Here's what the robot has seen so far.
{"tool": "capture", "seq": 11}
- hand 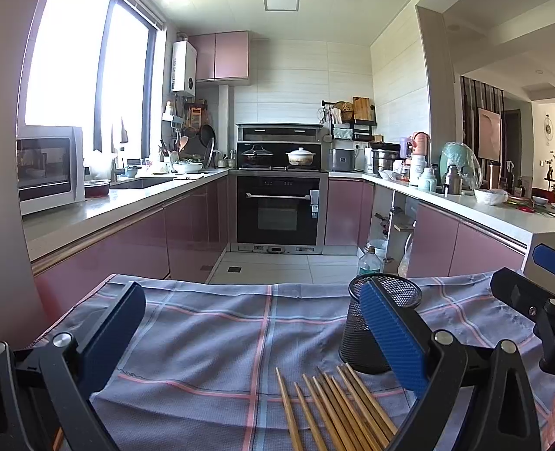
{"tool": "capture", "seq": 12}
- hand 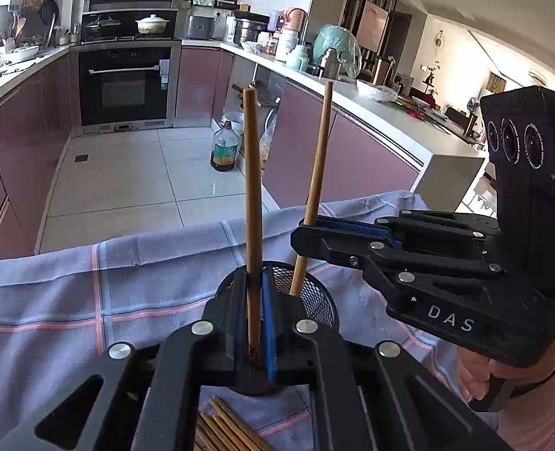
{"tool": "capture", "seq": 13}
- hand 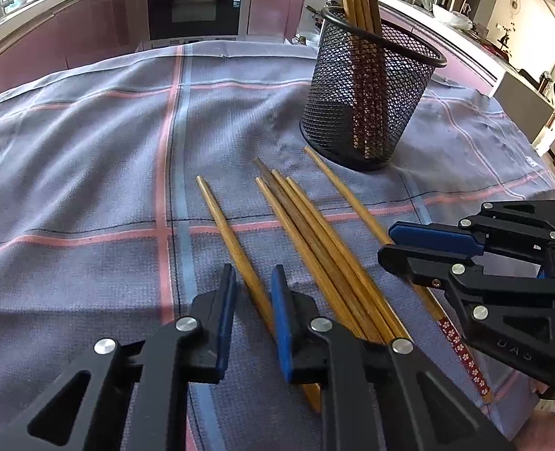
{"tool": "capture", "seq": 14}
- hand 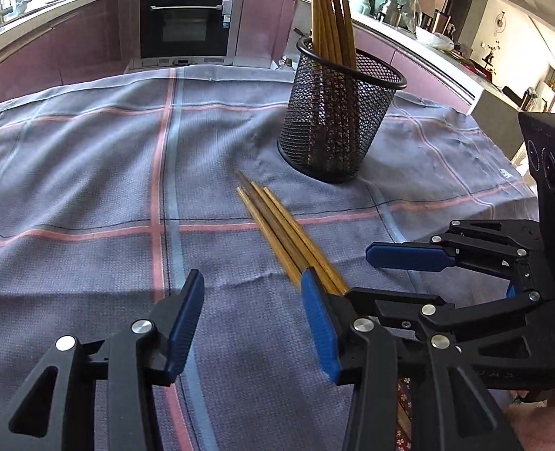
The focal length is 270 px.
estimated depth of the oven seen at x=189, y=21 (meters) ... 1.6
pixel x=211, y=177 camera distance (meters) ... 0.2
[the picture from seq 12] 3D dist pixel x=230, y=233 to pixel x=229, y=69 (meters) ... 1.9
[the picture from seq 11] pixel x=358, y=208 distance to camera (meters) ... 2.4
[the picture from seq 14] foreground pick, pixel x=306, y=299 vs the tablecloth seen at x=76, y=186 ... pixel x=306, y=299
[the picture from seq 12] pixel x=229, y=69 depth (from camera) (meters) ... 1.8
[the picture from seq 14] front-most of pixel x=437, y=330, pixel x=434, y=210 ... pixel x=437, y=330
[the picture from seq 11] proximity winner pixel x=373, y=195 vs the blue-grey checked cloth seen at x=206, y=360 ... blue-grey checked cloth seen at x=206, y=360
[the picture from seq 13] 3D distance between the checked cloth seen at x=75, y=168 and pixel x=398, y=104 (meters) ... 0.2
